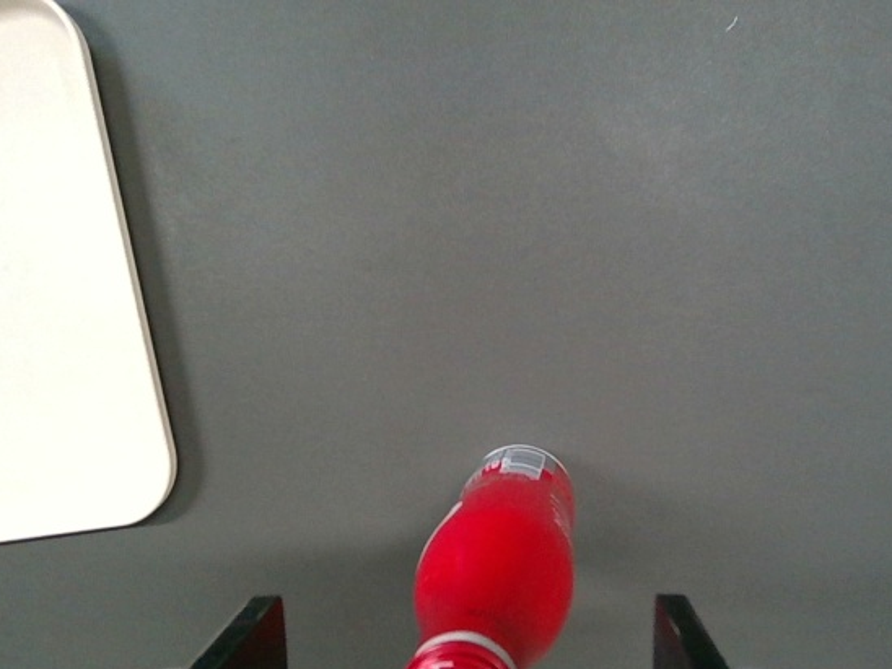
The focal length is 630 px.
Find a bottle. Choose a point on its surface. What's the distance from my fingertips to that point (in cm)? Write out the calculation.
Where the fingertips would meet: pixel (463, 606), depth: about 15.5 cm
Bottle: pixel (497, 568), depth: about 17.9 cm
Forward = object depth - fingertip depth = 17.9 - 15.5 = 2.4 cm
Right of the fingertips: about 0.8 cm
Down from the fingertips: about -0.3 cm
Total distance = sqrt(forward^2 + right^2 + down^2) = sqrt(2.4^2 + 0.8^2 + (-0.3)^2) = 2.5 cm
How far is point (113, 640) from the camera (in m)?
0.344
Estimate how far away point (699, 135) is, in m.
0.288
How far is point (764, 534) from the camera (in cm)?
30.6
